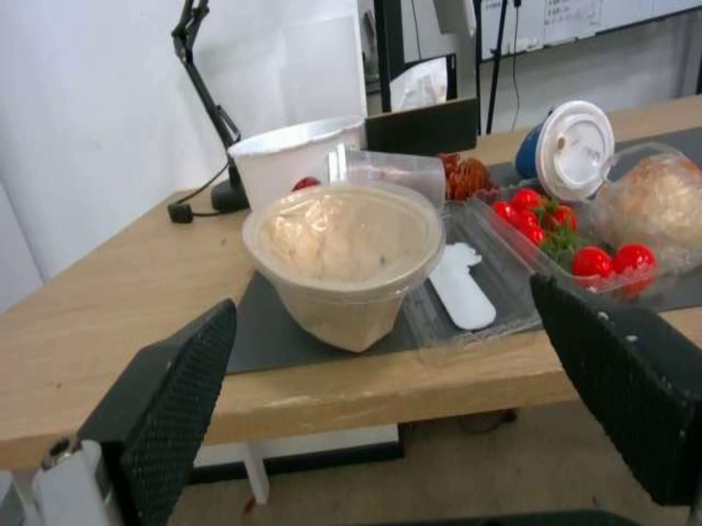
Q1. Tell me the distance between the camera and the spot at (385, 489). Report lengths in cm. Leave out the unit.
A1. 100.9

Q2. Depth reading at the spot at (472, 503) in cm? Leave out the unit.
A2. 93.6

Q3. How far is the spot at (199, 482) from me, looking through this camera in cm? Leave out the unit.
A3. 112.1

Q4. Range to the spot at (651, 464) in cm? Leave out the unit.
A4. 7.0

